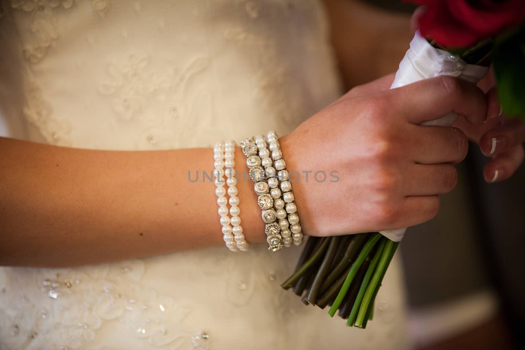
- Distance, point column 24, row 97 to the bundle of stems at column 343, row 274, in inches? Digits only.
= 8.0
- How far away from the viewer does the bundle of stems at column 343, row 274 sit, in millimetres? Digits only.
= 209
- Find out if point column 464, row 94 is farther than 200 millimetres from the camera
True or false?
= False
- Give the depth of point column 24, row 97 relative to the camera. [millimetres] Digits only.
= 223
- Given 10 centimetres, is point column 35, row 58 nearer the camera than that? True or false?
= False
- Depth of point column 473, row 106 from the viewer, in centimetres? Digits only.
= 17.8
